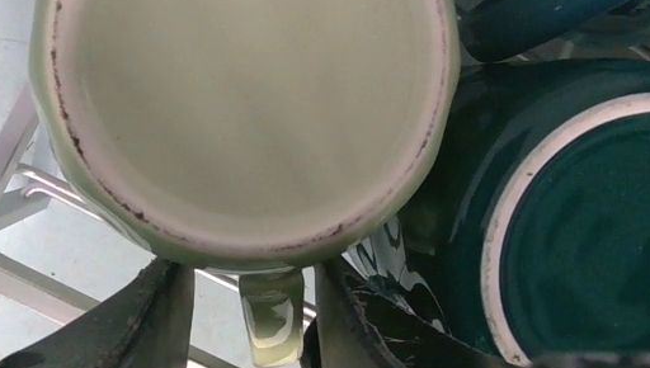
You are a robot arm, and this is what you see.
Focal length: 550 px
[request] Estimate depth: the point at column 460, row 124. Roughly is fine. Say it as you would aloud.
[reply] thirteen centimetres
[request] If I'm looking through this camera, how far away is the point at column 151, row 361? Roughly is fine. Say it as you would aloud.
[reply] eight centimetres
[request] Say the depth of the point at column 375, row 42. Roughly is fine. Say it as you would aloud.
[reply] ten centimetres
